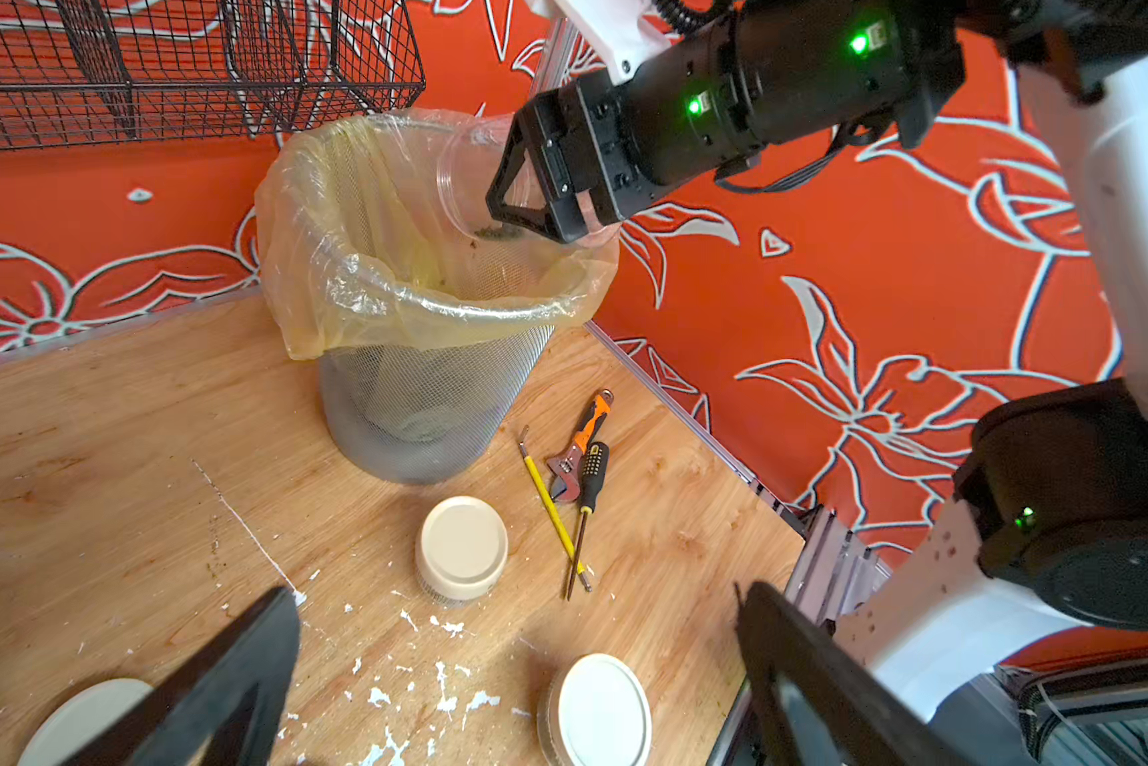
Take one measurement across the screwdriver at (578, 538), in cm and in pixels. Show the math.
Actual span: about 18.5 cm
Edge pixels: (566, 598), (599, 441)
Span in pixels = sqrt((599 - 566)^2 + (598 - 441)^2) = 160 px
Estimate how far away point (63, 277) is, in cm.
46.2
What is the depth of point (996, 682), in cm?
58.2
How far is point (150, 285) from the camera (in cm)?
53.2
